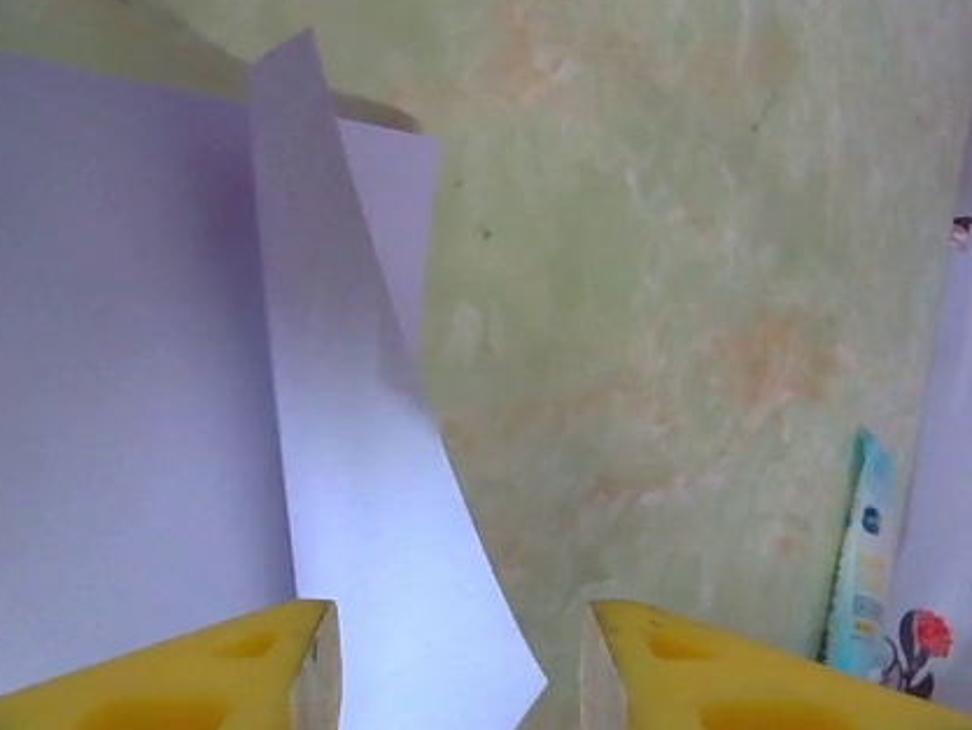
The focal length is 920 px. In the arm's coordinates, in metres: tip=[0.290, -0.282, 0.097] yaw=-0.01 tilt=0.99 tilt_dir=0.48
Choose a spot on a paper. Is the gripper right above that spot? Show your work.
Paper: at (127, 402)
Spot straight below the gripper: (48, 454)
Gap right in the image ≈ 0.014 m
Gap up in the image ≈ 0.006 m
Image right, in the arm's axes = (cos(yaw), sin(yaw)) = (cos(-0.01), sin(-0.01)) = (1.000, -0.010)
Image up, in the arm's axes = (-sin(yaw), cos(yaw)) = (0.010, 1.000)
Move = gap right × image right + gap up × image up = 0.014 × (1.000, -0.010) + 0.006 × (0.010, 1.000) = (0.014, 0.006) m
Target = tip + move = (0.290, -0.282) + (0.014, 0.006) = (0.304, -0.276) m
Distance to move = √(0.014² + 0.006²) = 0.015 m
Lined up (within 0.02 m)? 0.015 < 0.02, so yes
